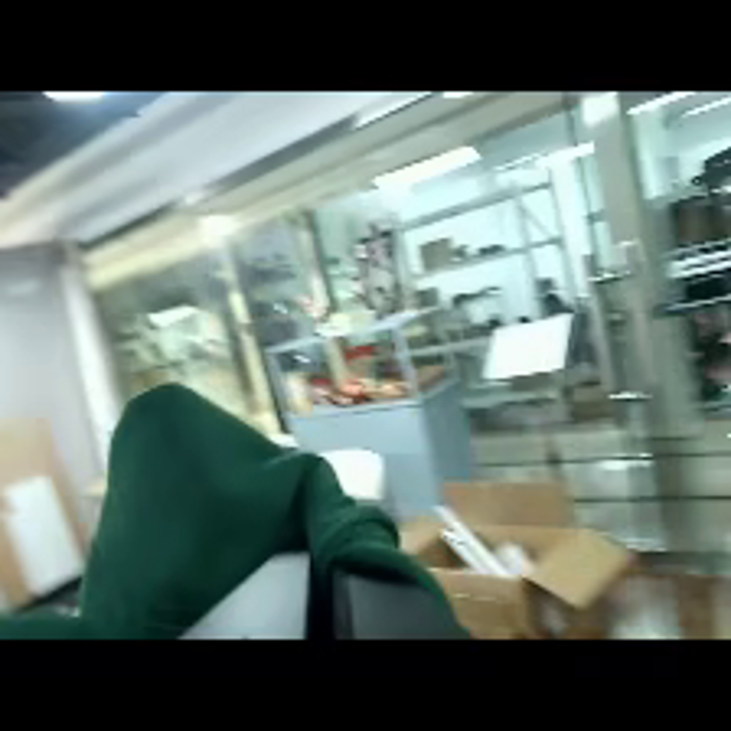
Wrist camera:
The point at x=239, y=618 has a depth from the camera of 5.4 inches.
